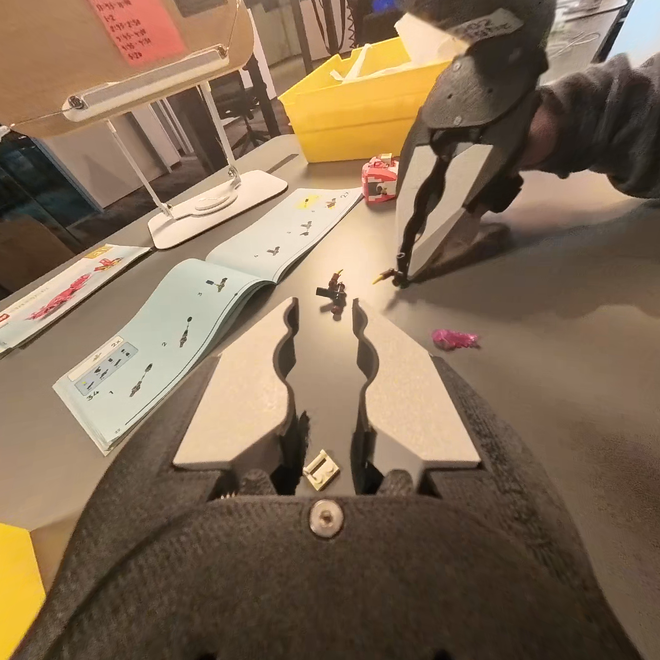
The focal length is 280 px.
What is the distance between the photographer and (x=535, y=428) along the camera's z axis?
0.478ft

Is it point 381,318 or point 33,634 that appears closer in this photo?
point 33,634

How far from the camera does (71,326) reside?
1.056ft

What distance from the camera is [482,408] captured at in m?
0.077

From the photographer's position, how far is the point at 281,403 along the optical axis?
7.8 centimetres

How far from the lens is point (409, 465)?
65mm

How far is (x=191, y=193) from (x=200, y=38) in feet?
0.784

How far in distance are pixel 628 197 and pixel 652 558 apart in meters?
0.284

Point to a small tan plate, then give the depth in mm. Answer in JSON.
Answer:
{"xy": [321, 471], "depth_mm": 153}

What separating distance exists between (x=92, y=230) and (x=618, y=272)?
375.8 cm

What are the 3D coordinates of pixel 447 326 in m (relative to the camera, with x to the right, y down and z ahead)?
(0.085, -0.002, 0.200)

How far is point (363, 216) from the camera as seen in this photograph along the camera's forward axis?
332 millimetres

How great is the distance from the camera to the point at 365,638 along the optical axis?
3.8 cm

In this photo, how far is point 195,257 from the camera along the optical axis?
1.190 ft

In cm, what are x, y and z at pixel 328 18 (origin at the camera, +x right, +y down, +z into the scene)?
(-1.6, -261.9, 232.4)

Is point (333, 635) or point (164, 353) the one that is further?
point (164, 353)

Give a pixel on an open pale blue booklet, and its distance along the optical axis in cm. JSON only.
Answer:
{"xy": [178, 321], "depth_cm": 26.7}

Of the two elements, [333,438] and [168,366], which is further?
[168,366]

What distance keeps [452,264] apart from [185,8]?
18.10 inches
